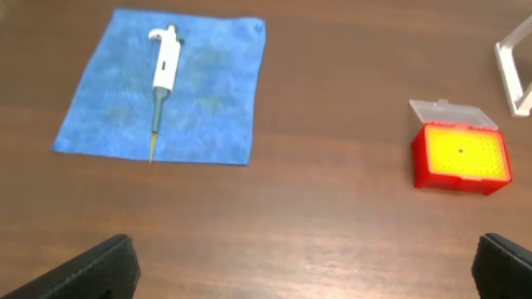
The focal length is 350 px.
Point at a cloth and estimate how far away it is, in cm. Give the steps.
Pixel: (213, 94)
Edge pixels: (80, 80), (255, 93)
Apparent span = sqrt((255 - 80)^2 + (93 - 80)^2) = 175 px
Real span: about 30.0 cm
Depth = focal length * real span / apparent span = 350 * 30.0 / 175 = 60.0 cm
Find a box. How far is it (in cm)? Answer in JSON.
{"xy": [461, 157], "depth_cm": 50.2}
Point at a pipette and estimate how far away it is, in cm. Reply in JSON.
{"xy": [162, 68], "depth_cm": 59.1}
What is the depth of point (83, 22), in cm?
66.0
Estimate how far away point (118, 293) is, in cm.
9.2
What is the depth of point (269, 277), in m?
0.458
